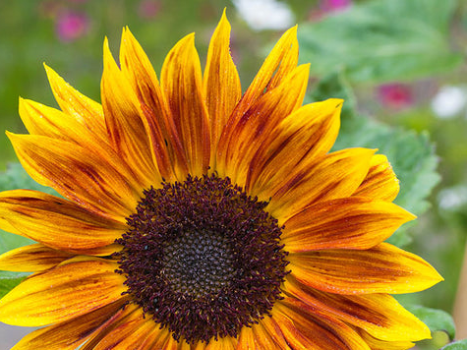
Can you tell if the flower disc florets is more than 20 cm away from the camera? yep
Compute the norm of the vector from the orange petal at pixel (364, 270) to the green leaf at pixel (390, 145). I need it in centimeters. approx 9.1 cm
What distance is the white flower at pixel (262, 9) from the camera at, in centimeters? I'd estimate 78.9 cm.
